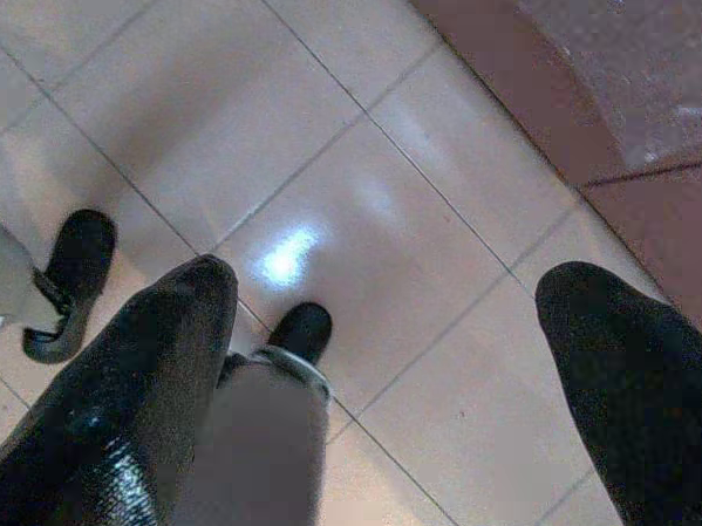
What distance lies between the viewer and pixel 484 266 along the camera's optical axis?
0.654 meters

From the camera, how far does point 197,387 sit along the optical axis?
0.078 m

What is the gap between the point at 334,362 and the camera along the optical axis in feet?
2.131

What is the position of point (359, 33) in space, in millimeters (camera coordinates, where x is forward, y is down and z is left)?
(625, -312, -12)

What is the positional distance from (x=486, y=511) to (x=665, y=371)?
2.342ft

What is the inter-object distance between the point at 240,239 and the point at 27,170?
0.293 metres

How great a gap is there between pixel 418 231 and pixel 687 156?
30.9 cm

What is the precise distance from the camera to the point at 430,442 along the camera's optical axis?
2.181 ft

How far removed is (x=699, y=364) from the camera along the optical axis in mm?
64

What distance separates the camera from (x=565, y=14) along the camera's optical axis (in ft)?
1.314

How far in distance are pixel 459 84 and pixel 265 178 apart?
296mm

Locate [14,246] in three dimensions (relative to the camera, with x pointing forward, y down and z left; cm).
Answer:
(42.0, -1.5, 30.6)

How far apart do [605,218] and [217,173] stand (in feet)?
1.728

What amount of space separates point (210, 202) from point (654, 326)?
612 millimetres

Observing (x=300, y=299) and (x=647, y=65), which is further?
(x=300, y=299)

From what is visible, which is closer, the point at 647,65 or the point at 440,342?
the point at 647,65

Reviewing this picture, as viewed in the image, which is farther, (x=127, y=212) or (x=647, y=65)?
(x=127, y=212)

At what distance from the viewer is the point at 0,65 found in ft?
1.970

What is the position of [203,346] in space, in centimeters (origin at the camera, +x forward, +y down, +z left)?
(8.1, 1.4, 2.5)

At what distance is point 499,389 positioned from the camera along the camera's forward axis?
2.187 ft

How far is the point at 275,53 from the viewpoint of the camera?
61.8 cm
